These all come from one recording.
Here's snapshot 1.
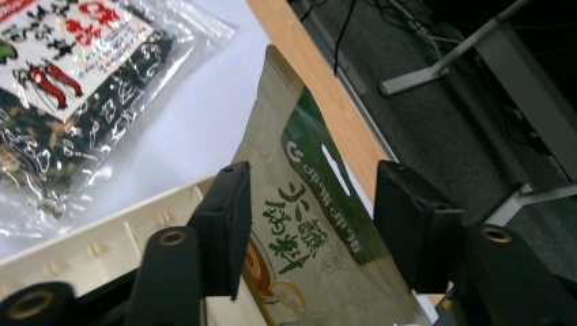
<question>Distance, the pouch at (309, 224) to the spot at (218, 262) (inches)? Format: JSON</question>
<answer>{"answer_in": 3.9}</answer>
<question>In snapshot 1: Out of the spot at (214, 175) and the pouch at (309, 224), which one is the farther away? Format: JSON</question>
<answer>{"answer": "spot at (214, 175)"}</answer>
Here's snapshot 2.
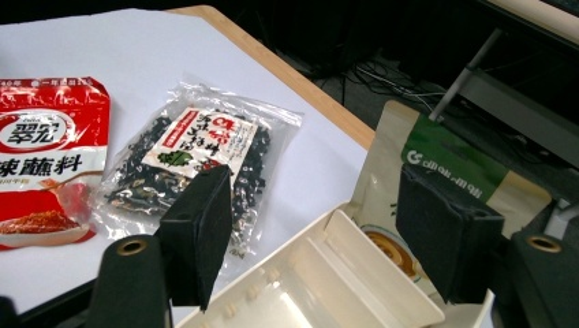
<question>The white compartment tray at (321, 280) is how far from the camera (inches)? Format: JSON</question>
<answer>{"answer_in": 10.6}</answer>
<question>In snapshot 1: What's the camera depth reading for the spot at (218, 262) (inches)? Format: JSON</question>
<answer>{"answer_in": 2.9}</answer>
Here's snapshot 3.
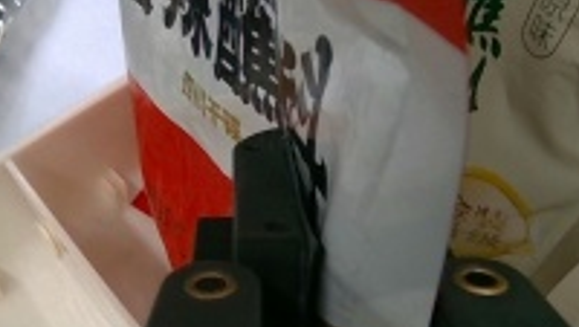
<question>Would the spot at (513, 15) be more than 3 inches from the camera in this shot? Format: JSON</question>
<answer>{"answer": true}</answer>
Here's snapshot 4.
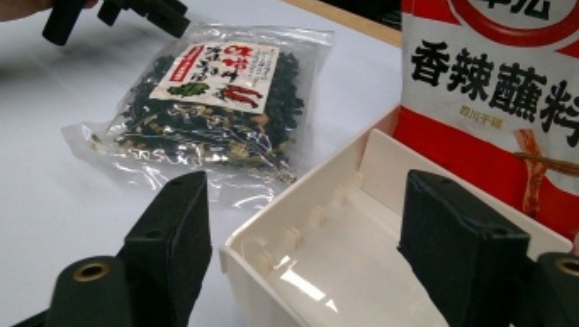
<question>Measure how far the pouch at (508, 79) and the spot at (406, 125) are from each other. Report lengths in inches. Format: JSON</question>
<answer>{"answer_in": 3.0}</answer>
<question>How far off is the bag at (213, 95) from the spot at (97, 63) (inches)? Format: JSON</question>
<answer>{"answer_in": 6.9}</answer>
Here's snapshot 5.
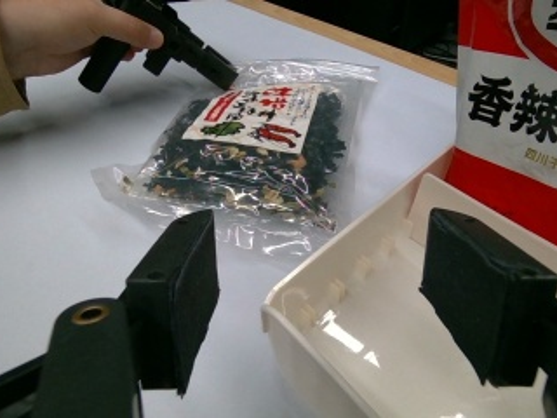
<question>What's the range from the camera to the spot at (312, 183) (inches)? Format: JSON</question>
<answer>{"answer_in": 11.3}</answer>
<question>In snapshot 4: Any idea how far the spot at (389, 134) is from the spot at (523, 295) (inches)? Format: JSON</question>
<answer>{"answer_in": 9.0}</answer>
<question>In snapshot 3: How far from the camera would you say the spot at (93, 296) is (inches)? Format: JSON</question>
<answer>{"answer_in": 7.8}</answer>
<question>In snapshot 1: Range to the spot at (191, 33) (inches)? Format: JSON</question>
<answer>{"answer_in": 11.9}</answer>
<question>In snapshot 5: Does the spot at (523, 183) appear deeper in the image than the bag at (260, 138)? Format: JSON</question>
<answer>{"answer": false}</answer>
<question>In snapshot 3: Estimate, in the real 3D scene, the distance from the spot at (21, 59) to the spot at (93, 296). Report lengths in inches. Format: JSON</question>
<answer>{"answer_in": 4.3}</answer>
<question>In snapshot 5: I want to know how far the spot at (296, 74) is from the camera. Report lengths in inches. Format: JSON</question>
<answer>{"answer_in": 16.4}</answer>
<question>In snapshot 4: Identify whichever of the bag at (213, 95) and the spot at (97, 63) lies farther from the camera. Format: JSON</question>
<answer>{"answer": "spot at (97, 63)"}</answer>
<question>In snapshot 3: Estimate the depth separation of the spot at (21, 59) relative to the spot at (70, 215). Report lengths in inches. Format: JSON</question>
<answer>{"answer_in": 1.8}</answer>
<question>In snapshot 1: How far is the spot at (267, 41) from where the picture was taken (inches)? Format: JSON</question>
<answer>{"answer_in": 13.9}</answer>
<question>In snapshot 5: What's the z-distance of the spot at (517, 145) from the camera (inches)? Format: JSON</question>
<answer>{"answer_in": 8.0}</answer>
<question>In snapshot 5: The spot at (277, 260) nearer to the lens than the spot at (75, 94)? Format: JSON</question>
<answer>{"answer": true}</answer>
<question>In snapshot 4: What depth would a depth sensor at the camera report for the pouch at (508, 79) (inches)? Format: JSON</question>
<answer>{"answer_in": 7.8}</answer>
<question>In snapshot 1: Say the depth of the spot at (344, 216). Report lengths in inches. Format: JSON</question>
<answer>{"answer_in": 5.3}</answer>
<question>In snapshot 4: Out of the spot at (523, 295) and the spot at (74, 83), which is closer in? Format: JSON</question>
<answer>{"answer": "spot at (523, 295)"}</answer>
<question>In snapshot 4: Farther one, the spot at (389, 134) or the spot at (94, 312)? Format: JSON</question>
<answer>{"answer": "spot at (389, 134)"}</answer>
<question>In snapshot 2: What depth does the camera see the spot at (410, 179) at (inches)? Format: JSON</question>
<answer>{"answer_in": 3.6}</answer>
